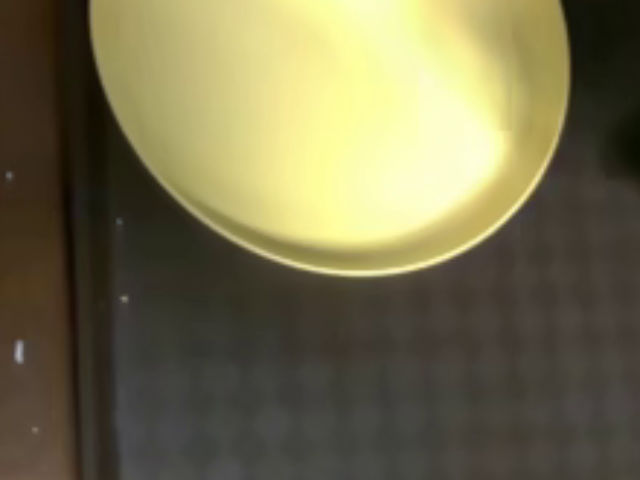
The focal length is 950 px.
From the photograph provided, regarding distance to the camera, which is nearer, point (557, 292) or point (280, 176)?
point (280, 176)

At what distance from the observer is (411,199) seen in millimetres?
372

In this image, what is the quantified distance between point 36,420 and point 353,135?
0.160 m

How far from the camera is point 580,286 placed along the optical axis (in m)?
0.393

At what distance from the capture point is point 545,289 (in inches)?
15.25

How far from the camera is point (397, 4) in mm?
391

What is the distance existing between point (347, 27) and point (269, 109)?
48 mm

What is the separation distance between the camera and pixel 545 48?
15.47 inches

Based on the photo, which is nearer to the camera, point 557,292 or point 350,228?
point 350,228

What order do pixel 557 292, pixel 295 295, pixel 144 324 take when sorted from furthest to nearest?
pixel 557 292, pixel 295 295, pixel 144 324

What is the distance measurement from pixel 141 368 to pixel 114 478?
0.128ft

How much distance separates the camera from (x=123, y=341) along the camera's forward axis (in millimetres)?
321

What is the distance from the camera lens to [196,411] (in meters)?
0.325

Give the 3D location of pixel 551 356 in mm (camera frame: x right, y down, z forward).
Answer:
(86, 46, 381)

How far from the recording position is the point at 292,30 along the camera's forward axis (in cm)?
37.2

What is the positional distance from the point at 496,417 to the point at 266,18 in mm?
173

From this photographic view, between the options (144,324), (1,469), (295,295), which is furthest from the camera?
(295,295)

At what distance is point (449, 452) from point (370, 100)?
0.136m

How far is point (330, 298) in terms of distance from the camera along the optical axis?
13.91 inches

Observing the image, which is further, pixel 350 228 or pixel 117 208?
pixel 350 228

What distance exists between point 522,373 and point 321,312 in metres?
0.083

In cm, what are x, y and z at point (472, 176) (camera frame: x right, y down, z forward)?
(5.6, -2.3, 38.1)

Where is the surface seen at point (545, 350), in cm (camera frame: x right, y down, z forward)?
(8.4, 4.3, 38.1)
